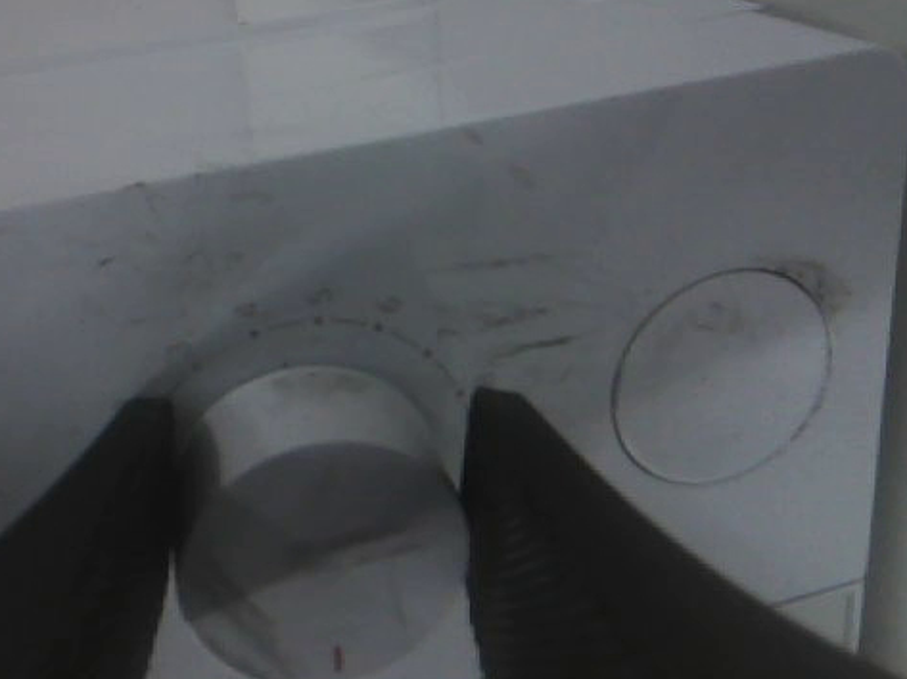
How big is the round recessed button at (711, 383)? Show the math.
True span ~ 3.4 cm
Edge pixels: (623, 442), (819, 311)
Span in the image = sqrt((819 - 623)**2 + (442 - 311)**2) = 236 px
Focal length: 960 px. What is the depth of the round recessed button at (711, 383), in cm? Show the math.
Distance from the camera = focal length * true span / span in the image = 960 * 3.4 / 236 = 13.8 cm
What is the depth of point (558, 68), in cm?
14.1
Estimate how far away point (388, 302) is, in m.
0.125
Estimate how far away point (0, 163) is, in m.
0.127
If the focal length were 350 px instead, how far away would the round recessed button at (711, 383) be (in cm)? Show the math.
Distance from the camera = focal length * true span / span in the image = 350 * 3.4 / 236 = 5.0 cm
